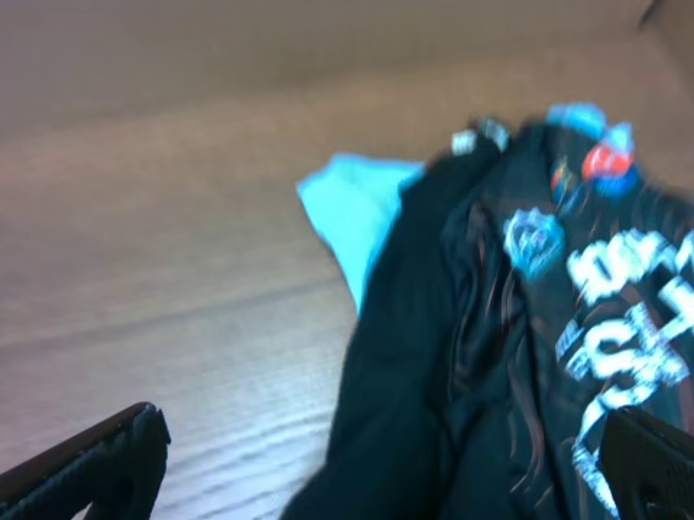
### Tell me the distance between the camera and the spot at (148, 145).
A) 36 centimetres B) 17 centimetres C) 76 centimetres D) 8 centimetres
A

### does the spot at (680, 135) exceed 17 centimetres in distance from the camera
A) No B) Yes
B

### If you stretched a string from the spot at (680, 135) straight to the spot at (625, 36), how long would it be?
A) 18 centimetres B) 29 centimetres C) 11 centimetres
C

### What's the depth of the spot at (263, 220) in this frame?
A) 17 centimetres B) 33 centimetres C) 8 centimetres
B

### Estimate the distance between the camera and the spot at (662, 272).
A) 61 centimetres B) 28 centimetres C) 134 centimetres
B

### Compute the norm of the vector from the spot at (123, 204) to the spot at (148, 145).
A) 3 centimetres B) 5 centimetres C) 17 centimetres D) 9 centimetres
B

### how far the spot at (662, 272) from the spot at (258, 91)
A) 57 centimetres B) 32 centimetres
B

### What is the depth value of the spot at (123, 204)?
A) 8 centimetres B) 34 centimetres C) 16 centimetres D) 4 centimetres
B

